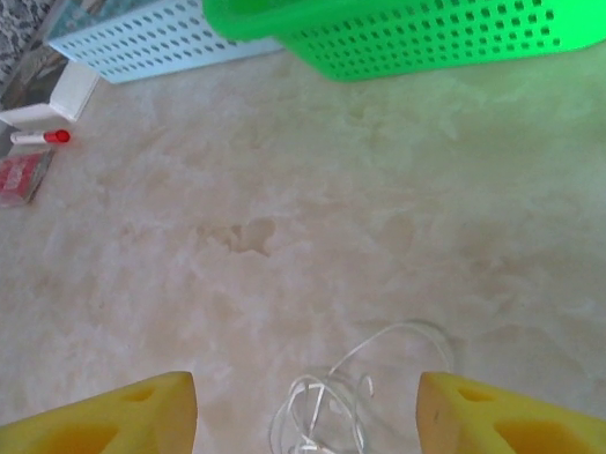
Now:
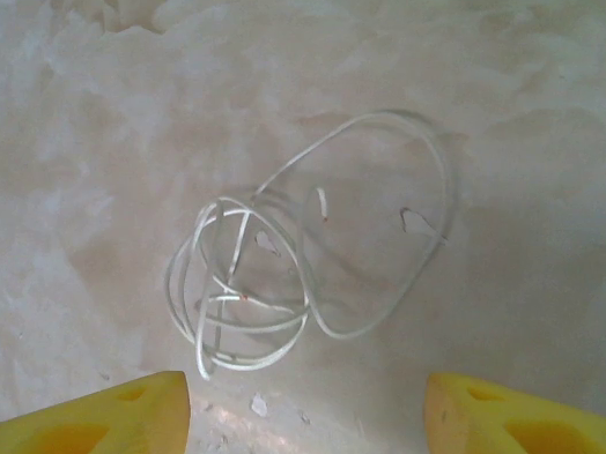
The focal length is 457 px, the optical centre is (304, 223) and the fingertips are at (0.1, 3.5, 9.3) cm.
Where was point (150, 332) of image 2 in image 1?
out of view
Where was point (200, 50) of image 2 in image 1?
[293, 269]
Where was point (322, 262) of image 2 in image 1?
[371, 425]
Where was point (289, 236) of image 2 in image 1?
[350, 404]
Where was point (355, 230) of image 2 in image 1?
[393, 403]
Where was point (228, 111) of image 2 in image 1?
[311, 313]
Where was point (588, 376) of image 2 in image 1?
out of view
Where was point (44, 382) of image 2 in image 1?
out of view
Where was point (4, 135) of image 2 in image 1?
[159, 317]
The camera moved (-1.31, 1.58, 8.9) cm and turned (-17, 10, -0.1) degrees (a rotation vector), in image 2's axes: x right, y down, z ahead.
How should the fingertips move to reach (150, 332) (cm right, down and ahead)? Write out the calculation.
Same point in image 1: out of view, so can't triangulate
Estimated depth ≈ 17.0 cm
Right of the camera = (x − centre x) × depth ÷ focal length = (150 − 304) × 17.0 ÷ 457 = -5.7 cm
Down from the camera = (y − centre y) × depth ÷ focal length = (332 − 223) × 17.0 ÷ 457 = 4.1 cm
Offset = (right, down, depth) − fingertips = (-5.7, 4.1, 17.0) − (0.1, 3.5, 9.3) = (-5.8, 0.6, 7.7) cm
Between the fingers? no
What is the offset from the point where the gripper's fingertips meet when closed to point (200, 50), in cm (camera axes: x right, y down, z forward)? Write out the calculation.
Same point in image 1: (293, 269)
Lens distortion: small
Without the rotation = (293, 269) rotated by (17, -10, 0.1) degrees = (211, 131)
Shift in y = 131 − 50 = 81 px
Pixels from centre = 131 − 223 = -92 px
Depth = (focal length × move down − pixels from centre × move ahead) ÷ shift = (457 × 1.58 − (-92) × 8.9) ÷ 81 = (722.06 − (-818.8)) ÷ 81 = 1540.86 ÷ 81 = 19.0 cm
Right of the camera = (x − centre x) × depth ÷ focal length = (200 − 304) × 19.0 ÷ 457 = -4.3 cm
Down from the camera = (y − centre y) × depth ÷ focal length = (50 − 223) × 19.0 ÷ 457 = -7.2 cm
Offset = (right, down, depth) − fingertips = (-4.3, -7.2, 19.0) − (0.1, 3.5, 9.3) = (-4.4, -10.7, 9.7) cm
Between the fingers? no
